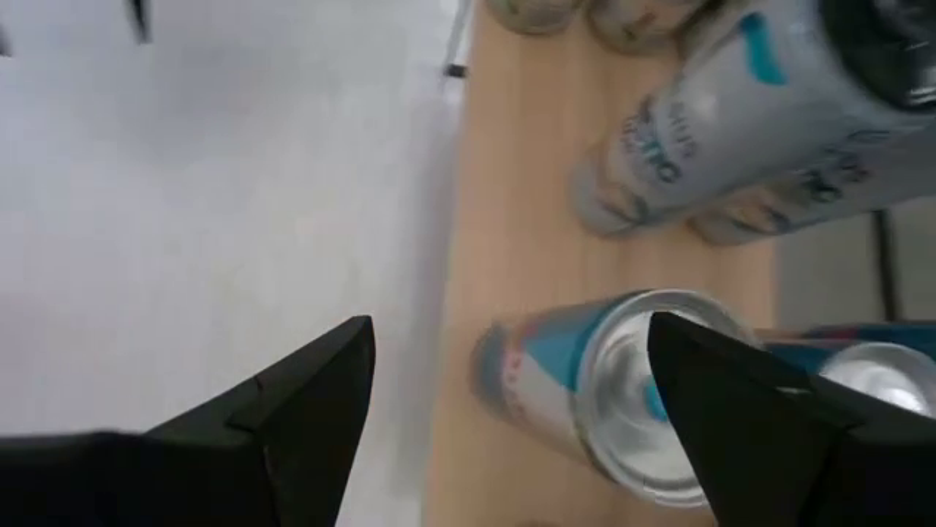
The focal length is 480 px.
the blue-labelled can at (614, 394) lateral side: right
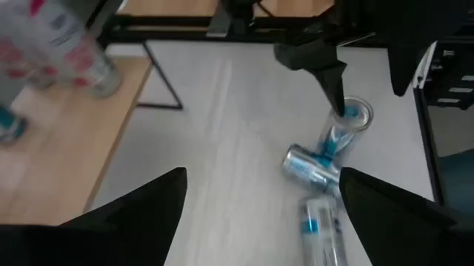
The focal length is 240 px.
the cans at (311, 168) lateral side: right
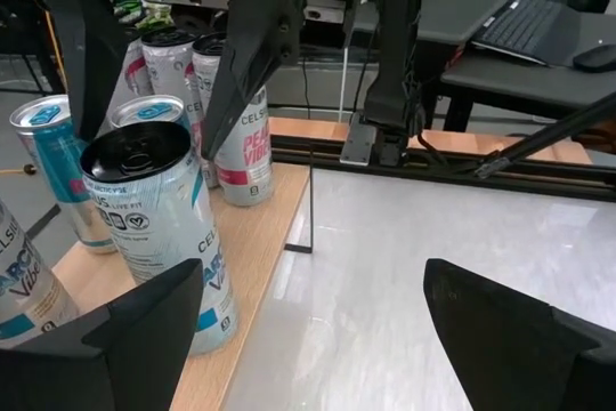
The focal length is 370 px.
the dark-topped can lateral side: left
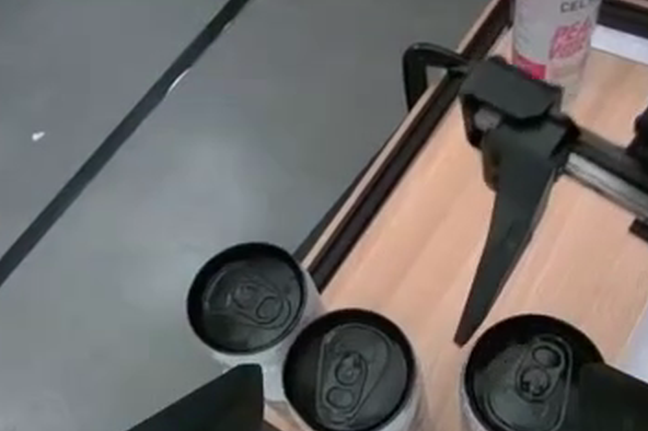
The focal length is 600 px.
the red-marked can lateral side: right
